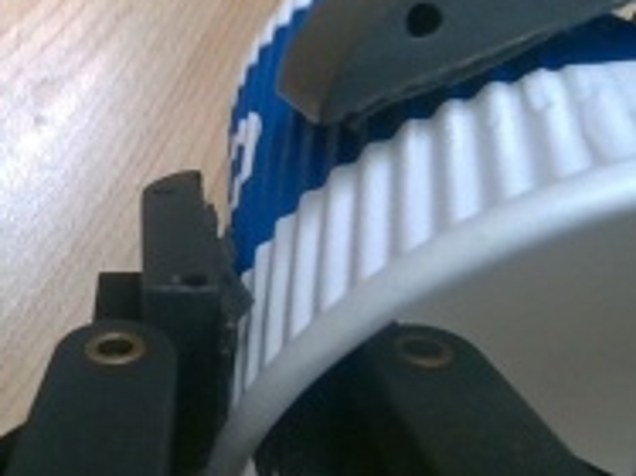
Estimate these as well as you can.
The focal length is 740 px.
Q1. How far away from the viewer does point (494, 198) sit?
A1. I'd estimate 7.2 centimeters.

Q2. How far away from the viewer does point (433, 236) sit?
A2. I'd estimate 7.1 centimeters.

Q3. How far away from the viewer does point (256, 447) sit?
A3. I'd estimate 8.0 centimeters.

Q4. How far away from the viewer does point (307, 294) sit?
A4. I'd estimate 7.8 centimeters.

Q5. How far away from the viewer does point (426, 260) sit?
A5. I'd estimate 7.1 centimeters.

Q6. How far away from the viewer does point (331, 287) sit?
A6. I'd estimate 7.5 centimeters.

